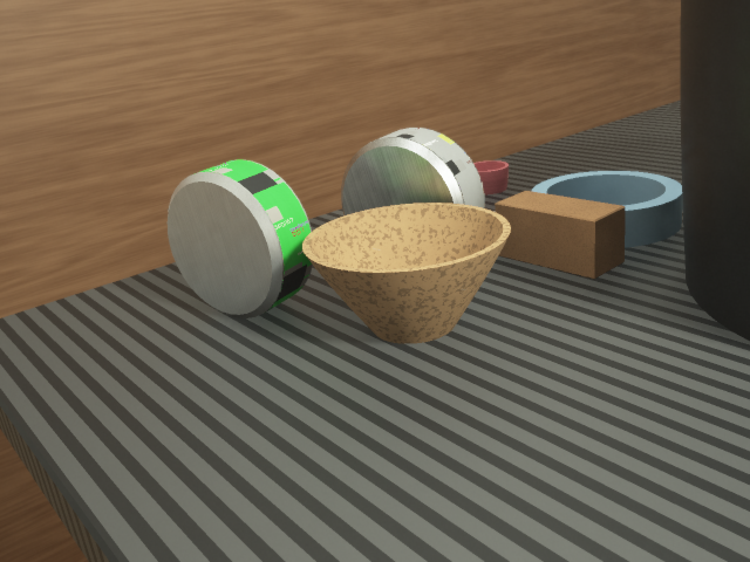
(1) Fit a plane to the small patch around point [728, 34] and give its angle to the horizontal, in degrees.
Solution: 89 degrees
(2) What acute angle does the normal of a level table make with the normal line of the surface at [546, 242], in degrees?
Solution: 90 degrees
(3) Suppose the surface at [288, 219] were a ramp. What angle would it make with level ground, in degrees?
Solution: 69 degrees
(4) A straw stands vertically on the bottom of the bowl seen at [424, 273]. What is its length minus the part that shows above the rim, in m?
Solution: 0.05 meters
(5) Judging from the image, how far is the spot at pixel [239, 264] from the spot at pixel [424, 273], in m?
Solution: 0.12 meters
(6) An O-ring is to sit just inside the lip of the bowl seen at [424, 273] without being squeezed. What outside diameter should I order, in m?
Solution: 0.10 meters
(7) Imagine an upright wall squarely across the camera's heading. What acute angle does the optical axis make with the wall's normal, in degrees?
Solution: 22 degrees
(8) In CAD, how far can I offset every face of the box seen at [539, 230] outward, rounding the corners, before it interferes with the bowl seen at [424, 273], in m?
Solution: 0.05 meters
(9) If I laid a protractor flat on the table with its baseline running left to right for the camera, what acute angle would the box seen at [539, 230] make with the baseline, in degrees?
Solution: 48 degrees
